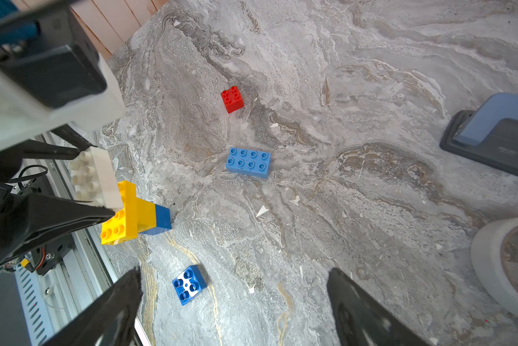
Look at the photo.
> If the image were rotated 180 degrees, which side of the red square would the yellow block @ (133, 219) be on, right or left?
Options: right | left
right
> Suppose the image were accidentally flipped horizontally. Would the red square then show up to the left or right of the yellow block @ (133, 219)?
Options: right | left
left
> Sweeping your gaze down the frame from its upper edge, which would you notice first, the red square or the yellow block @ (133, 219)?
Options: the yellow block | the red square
the red square
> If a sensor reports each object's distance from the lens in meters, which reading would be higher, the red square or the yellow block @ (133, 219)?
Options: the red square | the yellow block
the red square
